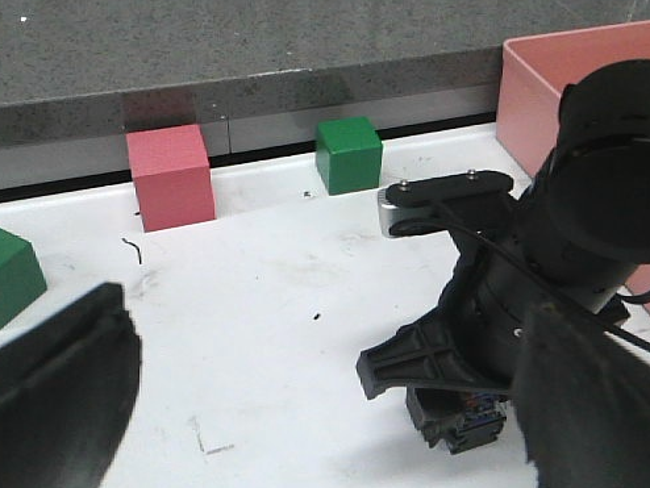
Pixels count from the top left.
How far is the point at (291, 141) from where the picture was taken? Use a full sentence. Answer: The camera is separated from the point at (291, 141) by 61cm.
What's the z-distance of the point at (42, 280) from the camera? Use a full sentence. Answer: The distance between the camera and the point at (42, 280) comes out to 49cm.
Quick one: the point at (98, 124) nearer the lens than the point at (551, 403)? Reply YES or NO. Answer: NO
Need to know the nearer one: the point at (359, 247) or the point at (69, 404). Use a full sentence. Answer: Between the point at (359, 247) and the point at (69, 404), the one that comes first in depth is the point at (69, 404).
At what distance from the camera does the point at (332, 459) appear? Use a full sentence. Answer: The camera sees the point at (332, 459) at a depth of 41cm.
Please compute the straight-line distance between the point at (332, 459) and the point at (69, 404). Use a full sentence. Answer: In the real scene, the point at (332, 459) and the point at (69, 404) are separated by 34cm, point to point.
